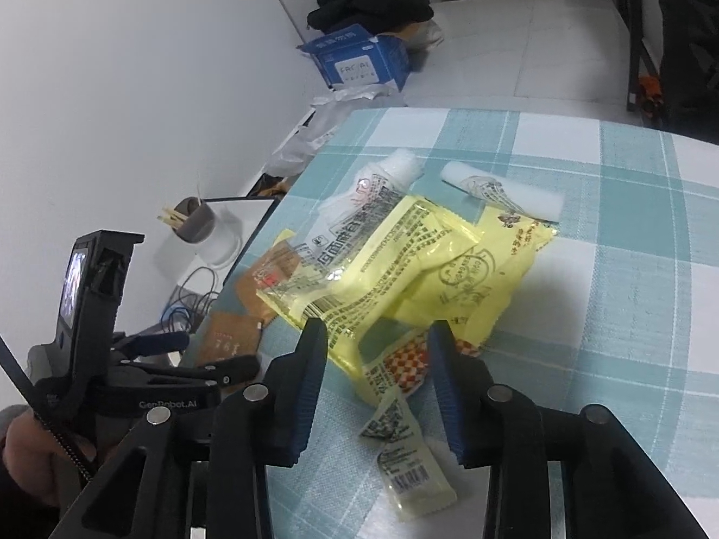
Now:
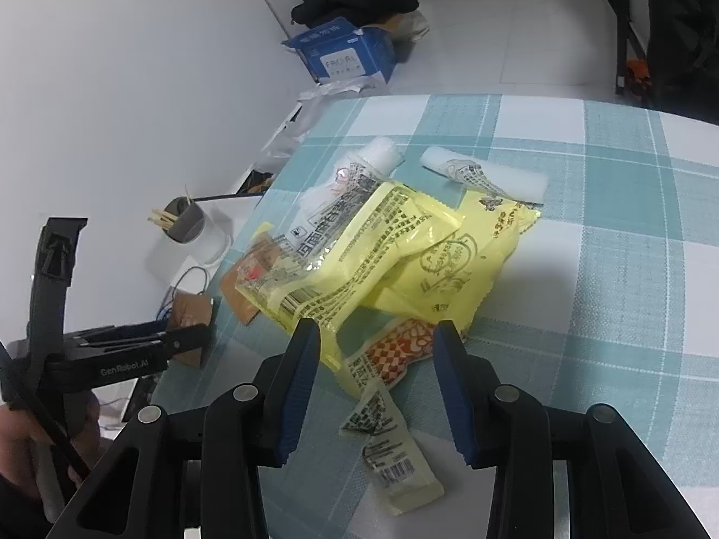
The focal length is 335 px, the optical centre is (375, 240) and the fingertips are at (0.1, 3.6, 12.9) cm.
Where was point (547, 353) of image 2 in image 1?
[560, 367]
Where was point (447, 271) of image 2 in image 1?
[466, 285]
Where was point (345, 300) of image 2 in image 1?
[368, 310]
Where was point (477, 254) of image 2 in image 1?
[495, 270]
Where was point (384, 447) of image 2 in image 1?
[399, 453]
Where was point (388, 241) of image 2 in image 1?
[409, 254]
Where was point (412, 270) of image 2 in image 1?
[432, 283]
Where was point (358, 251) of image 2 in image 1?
[380, 262]
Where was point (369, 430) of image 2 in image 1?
[386, 437]
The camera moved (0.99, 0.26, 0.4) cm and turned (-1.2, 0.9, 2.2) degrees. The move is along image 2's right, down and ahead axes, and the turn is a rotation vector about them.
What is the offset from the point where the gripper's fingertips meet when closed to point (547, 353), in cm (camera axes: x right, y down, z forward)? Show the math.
Match in image 1: (560, 367)
Lens distortion: too large to triangulate
Depth by eye ≈ 14.6 cm
Right of the camera ≈ 8.7 cm
Down from the camera ≈ 5.7 cm
From the fingertips = (right, down, depth) − fingertips = (8.7, 5.7, 14.6) − (0.1, 3.6, 12.9) = (8.6, 2.1, 1.7) cm
Is that point where the fingertips would close? no
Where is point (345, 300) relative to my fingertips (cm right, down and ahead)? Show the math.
Match in image 1: (368, 310)
Lens distortion: small
Without the rotation = (368, 310) rotated by (1.2, -0.9, -2.2) degrees = (365, 303)
Parallax in x = 365 − 345 = 20 px
Pixels from centre = 365 − 375 = -10 px
Depth = (focal length × move right − pixels from centre × move ahead) / parallax = (335 × 0.99 − (-10) × 0.4) / 20 = (331.65 − (-4)) / 20 = 335.65 / 20 = 16.8 cm
Right of the camera = (x − centre x) × depth / focal length = (345 − 375) × 16.8 / 335 = -1.5 cm
Down from the camera = (y − centre y) × depth / focal length = (300 − 240) × 16.8 / 335 = 3.0 cm
From the fingertips = (right, down, depth) − fingertips = (-1.5, 3.0, 16.8) − (0.1, 3.6, 12.9) = (-1.6, -0.6, 3.9) cm
Is that point where the fingertips would close? no
